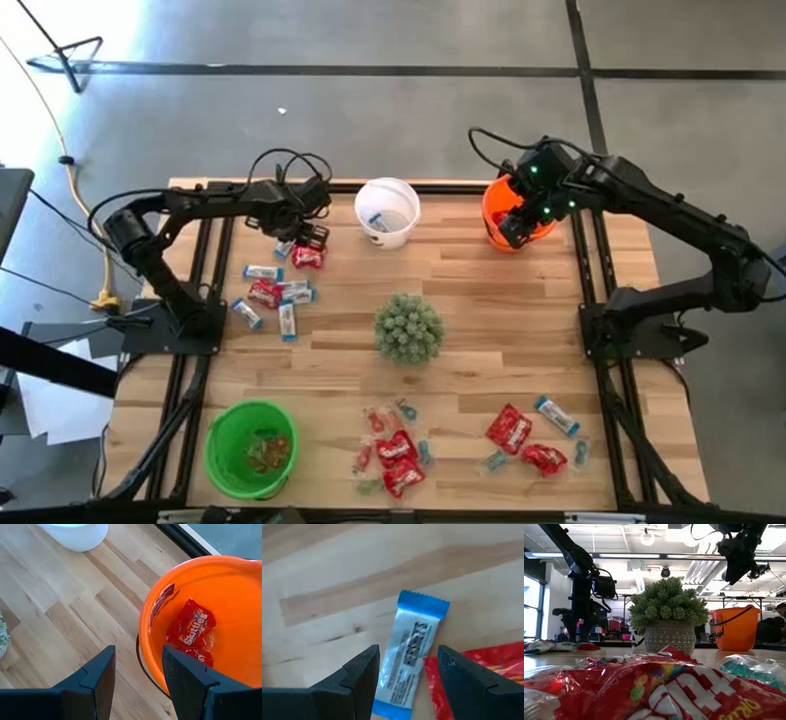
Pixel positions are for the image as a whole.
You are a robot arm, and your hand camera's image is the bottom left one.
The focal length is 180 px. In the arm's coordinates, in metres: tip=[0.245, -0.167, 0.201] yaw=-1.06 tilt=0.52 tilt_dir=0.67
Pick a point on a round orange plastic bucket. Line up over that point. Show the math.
Round orange plastic bucket: at (252, 606)
Spot straight below the gripper: (141, 650)
Gap right in the picture ≈ 0.139 m
Gap up in the picture ≈ 0.056 m
Picture right, in the arm's axes = (cos(yaw), sin(yaw)) = (cos(-1.06), sin(-1.06)) = (0.489, -0.872)
Picture up, in the arm's axes = (-sin(yaw), cos(yaw)) = (0.872, 0.489)
Move = gap right · picture right + gap up · picture up = 0.139 · (0.489, -0.872) + 0.056 · (0.872, 0.489) = (0.117, -0.094) m
New position = tip + move = (0.245, -0.167) + (0.117, -0.094) = (0.362, -0.261) m
Distance to move = √(0.117² + (-0.094)²) = 0.150 m
Lined up already (within 0.02 m)? 0.150 ≥ 0.02, so no
